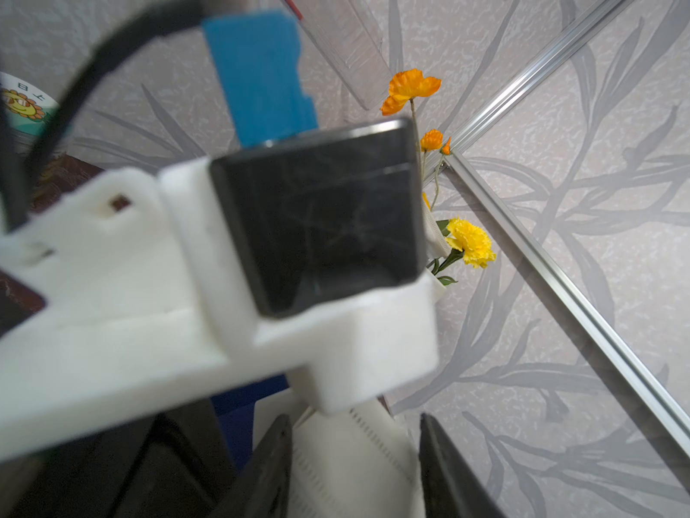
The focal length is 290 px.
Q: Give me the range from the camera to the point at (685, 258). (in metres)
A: 0.415
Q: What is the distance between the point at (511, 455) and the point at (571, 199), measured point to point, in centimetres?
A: 43.6
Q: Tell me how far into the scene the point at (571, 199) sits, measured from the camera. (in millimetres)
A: 520
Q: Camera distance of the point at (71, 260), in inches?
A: 2.1
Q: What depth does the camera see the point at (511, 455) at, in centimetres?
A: 48.5
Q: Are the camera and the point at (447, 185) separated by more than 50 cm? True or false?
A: true
